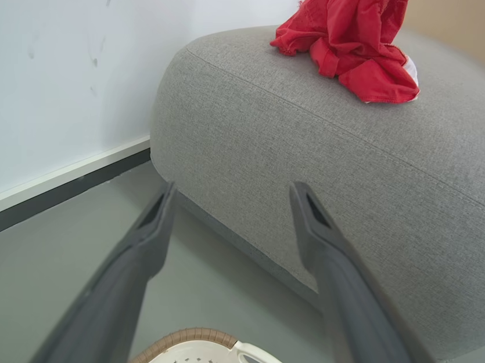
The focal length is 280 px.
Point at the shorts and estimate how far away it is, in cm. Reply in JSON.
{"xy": [353, 47], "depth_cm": 31.4}
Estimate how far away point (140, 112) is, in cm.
57.0
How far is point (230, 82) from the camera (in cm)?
36.3
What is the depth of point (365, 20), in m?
0.290
